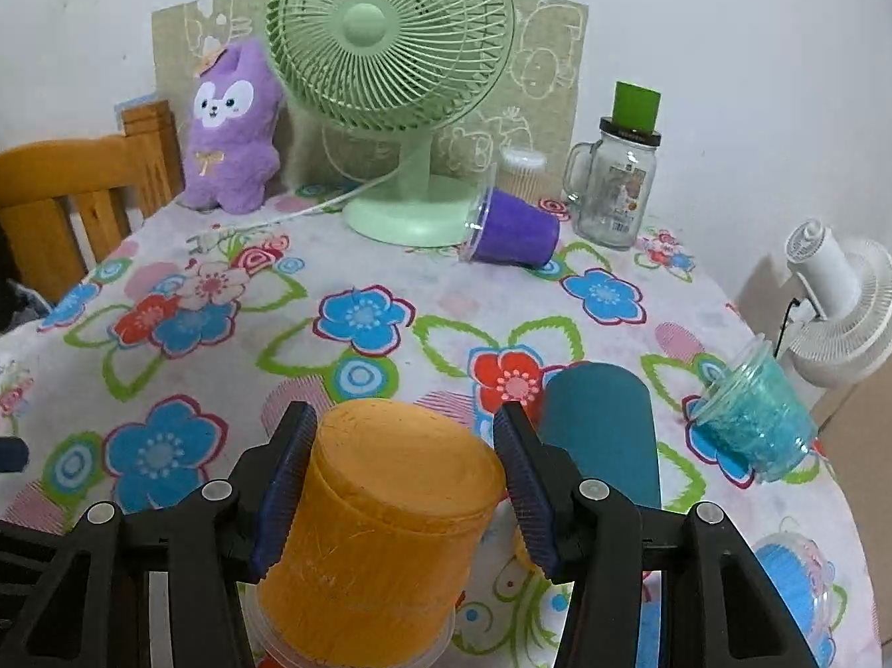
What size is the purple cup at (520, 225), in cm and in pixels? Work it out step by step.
Real size ≈ 6.1 cm
Edge pixels: (504, 265), (529, 204)
Apparent size = √((529 − 504)² + (265 − 204)²) = 66 px
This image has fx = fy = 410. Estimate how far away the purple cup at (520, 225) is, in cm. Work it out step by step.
Depth = focal length × real size ÷ apparent size = 410 × 6.1 ÷ 66 = 37.9 cm
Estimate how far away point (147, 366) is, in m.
0.259
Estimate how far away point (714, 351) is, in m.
0.287
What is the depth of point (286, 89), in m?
0.330
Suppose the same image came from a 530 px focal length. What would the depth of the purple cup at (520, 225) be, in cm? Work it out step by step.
Depth = focal length × real size ÷ apparent size = 530 × 6.1 ÷ 66 = 49.0 cm
